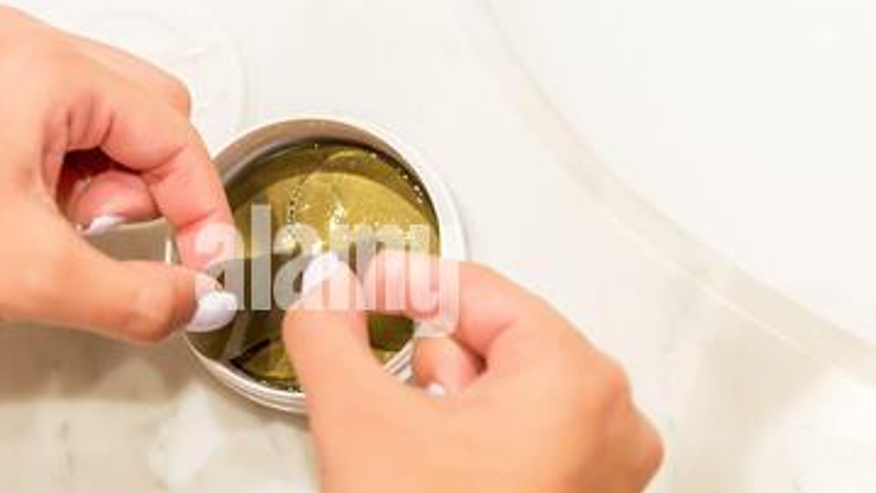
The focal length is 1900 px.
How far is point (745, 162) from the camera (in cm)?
50.9
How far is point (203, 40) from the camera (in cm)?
50.5
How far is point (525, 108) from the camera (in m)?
0.485
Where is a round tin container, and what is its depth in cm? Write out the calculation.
Pixel: (350, 135)
Endpoints: (272, 406), (359, 125)
Apparent size = √((359 - 272)² + (406 - 125)²) = 294 px
Physical size ≈ 7.4 cm
Distance from the camera = focal length × physical size / apparent size = 1900 × 7.4 / 294 = 47.8 cm
